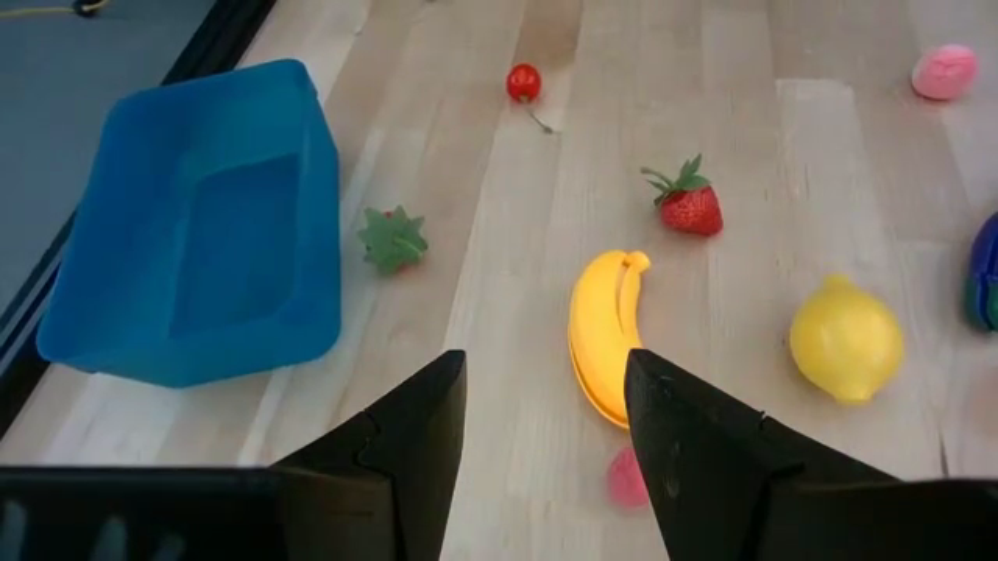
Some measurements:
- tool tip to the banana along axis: 117 mm.
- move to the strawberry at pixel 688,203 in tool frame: Right by 90 mm, up by 4 mm, forward by 178 mm.
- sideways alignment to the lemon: Right by 137 mm.
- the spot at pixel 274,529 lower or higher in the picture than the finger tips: Lower.
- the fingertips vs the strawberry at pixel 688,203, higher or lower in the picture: Lower.
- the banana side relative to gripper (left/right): Right.
